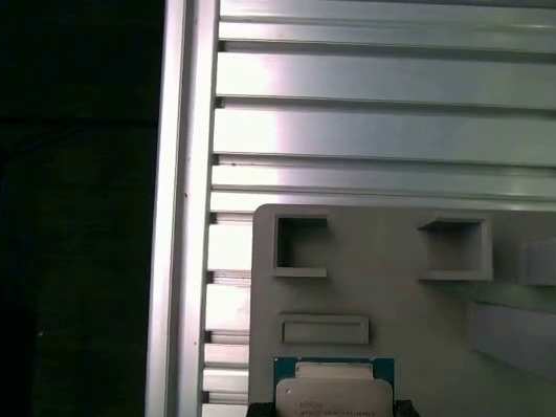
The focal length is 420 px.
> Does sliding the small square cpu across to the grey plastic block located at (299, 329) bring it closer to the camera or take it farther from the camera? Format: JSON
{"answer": "farther"}
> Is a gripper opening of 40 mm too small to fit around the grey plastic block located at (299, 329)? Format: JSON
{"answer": false}
